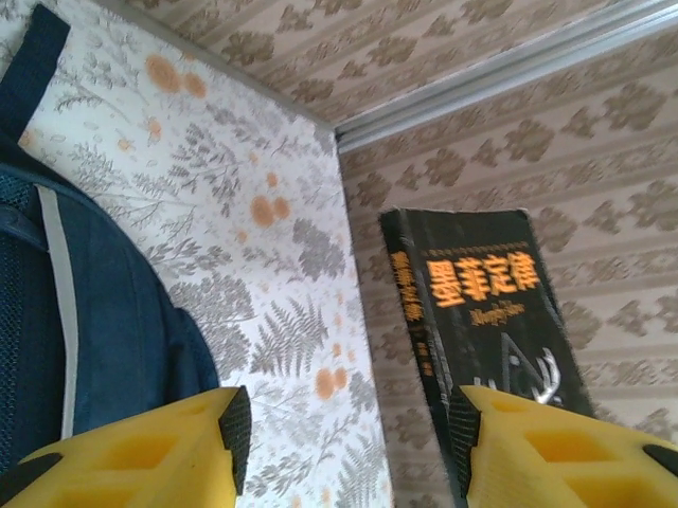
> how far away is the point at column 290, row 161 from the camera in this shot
58.9 cm.
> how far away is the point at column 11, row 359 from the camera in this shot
19.0 cm.
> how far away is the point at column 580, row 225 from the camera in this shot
58.9 cm.
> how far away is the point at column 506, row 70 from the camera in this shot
63.4 cm.
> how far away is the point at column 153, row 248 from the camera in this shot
36.9 cm.
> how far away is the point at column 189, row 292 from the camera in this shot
39.3 cm.
